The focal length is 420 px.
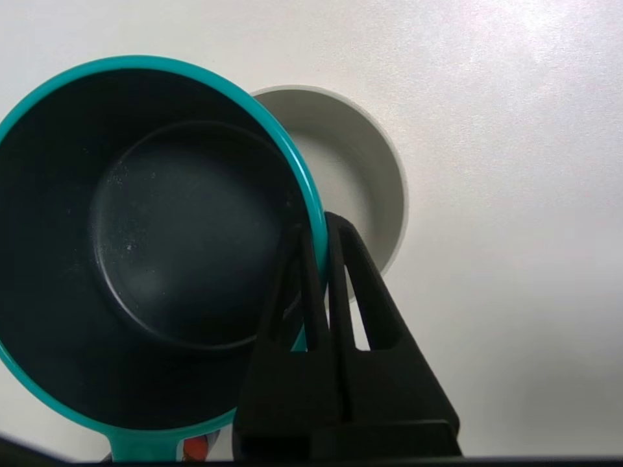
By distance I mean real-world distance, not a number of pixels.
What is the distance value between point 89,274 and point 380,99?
0.590 feet

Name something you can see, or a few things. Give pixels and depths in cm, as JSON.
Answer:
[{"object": "bowl", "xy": [361, 168], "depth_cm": 24.9}, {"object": "saucepan", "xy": [141, 240], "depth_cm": 17.5}]

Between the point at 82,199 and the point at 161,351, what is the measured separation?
72 mm

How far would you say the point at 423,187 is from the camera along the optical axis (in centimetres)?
25.1

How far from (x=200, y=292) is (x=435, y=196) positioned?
14.8cm

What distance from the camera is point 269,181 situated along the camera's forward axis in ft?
0.546

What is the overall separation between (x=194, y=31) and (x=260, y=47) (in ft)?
0.143

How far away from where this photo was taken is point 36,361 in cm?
13.7

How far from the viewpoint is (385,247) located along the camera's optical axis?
0.248m

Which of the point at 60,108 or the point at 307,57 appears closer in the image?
the point at 60,108

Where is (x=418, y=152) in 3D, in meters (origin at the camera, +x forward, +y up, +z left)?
(0.247, 0.047, -0.062)

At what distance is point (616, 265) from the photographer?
24.4cm

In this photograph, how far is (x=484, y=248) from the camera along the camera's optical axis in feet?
0.827

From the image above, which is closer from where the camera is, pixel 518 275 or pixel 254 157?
pixel 254 157

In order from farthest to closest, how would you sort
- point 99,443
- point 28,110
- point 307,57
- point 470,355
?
point 99,443 > point 470,355 > point 307,57 > point 28,110

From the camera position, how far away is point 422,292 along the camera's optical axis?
26.3 cm

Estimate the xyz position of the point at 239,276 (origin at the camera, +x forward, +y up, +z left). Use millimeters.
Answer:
(175, -18, 31)

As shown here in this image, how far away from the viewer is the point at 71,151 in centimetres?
15.1
